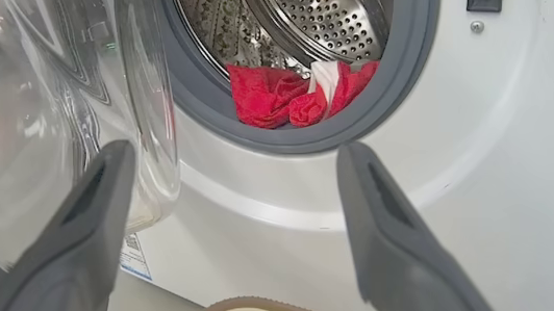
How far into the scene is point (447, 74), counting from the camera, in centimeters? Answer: It's roughly 38 cm from the lens.
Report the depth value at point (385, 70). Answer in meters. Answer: 0.39 m.
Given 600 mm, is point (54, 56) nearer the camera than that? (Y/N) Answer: Y
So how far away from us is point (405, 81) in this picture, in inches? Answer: Roughly 15 in.
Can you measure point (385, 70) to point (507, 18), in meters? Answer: Close to 0.09 m.
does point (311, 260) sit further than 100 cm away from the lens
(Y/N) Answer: N
